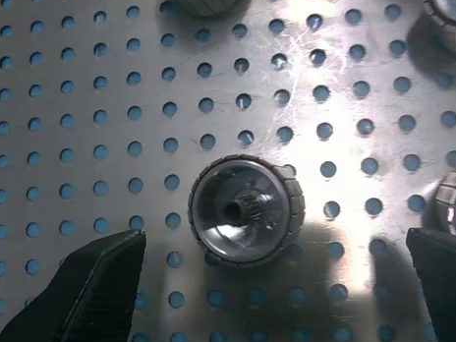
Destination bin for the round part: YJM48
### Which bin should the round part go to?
Bin YJM48

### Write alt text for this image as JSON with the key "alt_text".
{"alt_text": "A round, hollow part with a ridged rim sits on a shiny metal sheet full of holes, between two black gripper fingers."}

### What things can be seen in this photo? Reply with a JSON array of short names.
["perforated metal surface", "round part with a ridged rim and hollow middle", "other round parts at the edges, partly in view", "black gripper fingers"]

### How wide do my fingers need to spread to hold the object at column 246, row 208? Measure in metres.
roughly 0.036 metres

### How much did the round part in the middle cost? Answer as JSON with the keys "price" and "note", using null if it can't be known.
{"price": null, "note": "The photo doesn't show what the part cost, so I can't tell."}

